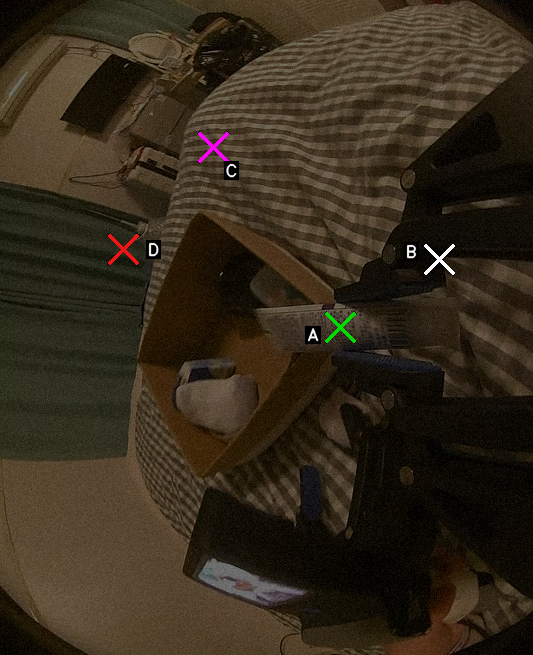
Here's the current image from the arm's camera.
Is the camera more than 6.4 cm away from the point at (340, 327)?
Yep
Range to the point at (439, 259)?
About 6 cm
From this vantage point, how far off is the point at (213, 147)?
About 29 cm
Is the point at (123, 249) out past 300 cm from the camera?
Nope
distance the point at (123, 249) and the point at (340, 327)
About 231 cm
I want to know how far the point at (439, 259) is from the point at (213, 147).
About 36 cm
